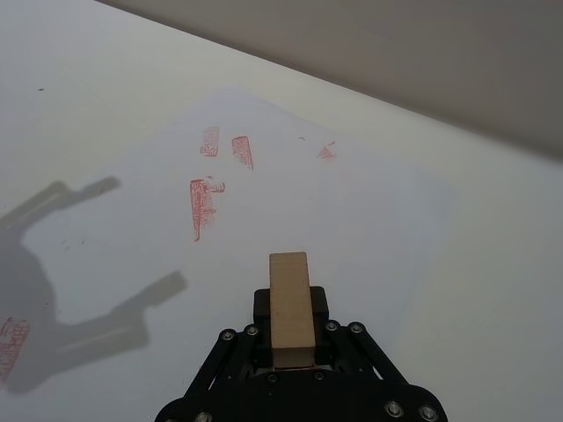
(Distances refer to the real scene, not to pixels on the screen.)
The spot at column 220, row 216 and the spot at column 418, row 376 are 14cm apart.
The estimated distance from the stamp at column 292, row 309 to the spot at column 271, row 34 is 26cm.
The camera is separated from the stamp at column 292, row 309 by 15cm.
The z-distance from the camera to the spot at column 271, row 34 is 31cm.
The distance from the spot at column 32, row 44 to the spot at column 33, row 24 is 3cm.
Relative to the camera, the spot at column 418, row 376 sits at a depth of 17cm.
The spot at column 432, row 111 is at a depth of 30cm.
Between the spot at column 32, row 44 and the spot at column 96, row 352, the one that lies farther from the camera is the spot at column 32, row 44.
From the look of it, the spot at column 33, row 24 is 31cm from the camera.
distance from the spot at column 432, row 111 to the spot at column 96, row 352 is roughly 30cm
